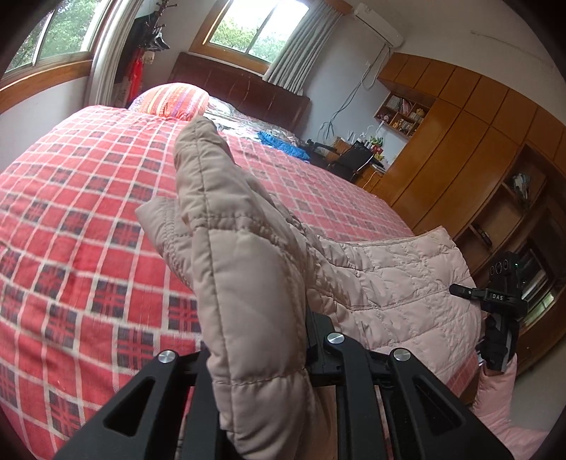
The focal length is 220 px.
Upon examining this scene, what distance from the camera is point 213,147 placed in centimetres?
11.1

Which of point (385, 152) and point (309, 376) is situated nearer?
point (309, 376)

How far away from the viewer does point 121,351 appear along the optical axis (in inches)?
5.73

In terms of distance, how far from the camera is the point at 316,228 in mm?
479

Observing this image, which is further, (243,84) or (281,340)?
(243,84)

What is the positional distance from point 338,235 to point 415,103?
9.122 feet

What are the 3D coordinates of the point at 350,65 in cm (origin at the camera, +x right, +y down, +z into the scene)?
(88.6, -225.7, 201.8)

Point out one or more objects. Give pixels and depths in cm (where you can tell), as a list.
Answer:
- striped orange pillow [173,101]: 101.8 cm
- dark headboard [248,88]: 202.6 cm
- pink sleeve [495,396]
- pale pink quilted jacket [389,283]
- blue cloth [282,144]
- red plaid bed [88,212]

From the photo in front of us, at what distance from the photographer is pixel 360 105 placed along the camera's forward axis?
8.060 ft

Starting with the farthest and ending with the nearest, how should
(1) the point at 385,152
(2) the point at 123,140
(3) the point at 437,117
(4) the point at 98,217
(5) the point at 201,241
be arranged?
(1) the point at 385,152, (3) the point at 437,117, (2) the point at 123,140, (4) the point at 98,217, (5) the point at 201,241

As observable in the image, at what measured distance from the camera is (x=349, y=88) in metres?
2.262

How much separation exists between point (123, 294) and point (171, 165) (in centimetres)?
29.8

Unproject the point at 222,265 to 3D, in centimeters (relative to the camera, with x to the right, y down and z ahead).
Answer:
(-2.0, 0.9, 7.4)

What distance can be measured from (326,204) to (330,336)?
54.3cm

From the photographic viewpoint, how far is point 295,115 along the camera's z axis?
238.4cm

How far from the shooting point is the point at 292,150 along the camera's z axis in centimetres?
170.5

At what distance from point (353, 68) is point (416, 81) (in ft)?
2.831

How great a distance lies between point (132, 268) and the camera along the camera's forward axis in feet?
0.693
